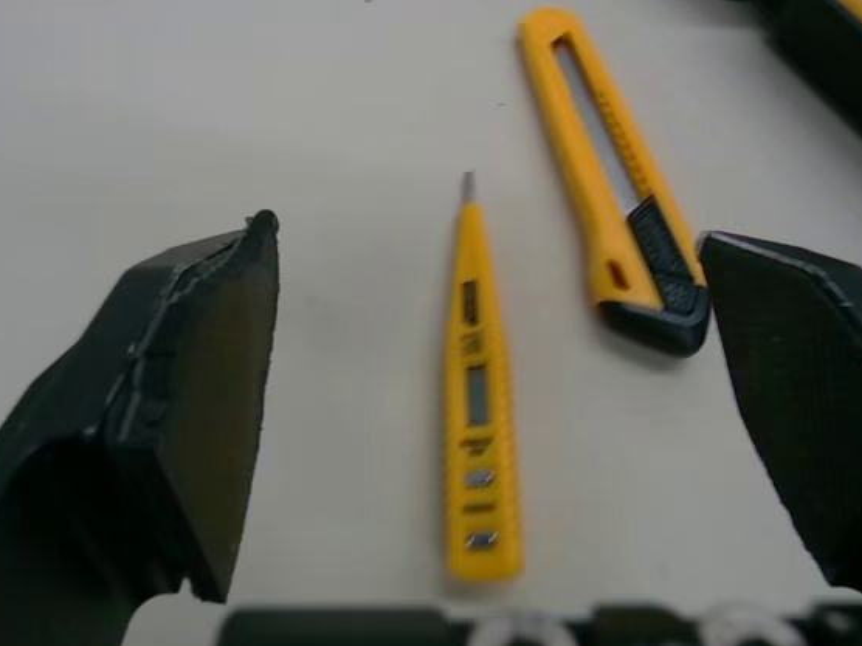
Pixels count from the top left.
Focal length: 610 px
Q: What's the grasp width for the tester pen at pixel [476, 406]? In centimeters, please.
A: about 1.8 centimeters
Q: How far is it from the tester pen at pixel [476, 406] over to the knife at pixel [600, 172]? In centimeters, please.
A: about 9.6 centimeters
